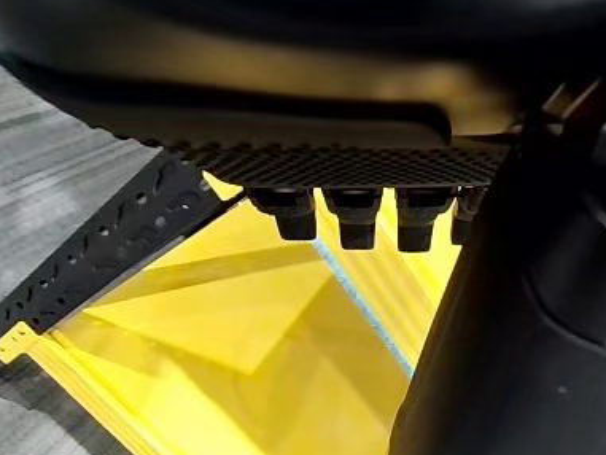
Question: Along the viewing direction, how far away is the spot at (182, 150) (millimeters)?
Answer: 77

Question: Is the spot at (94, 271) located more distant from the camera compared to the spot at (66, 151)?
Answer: no

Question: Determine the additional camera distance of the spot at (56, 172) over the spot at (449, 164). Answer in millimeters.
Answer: 757

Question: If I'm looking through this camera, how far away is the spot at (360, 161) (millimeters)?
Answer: 73

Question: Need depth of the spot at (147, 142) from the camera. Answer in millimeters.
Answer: 74

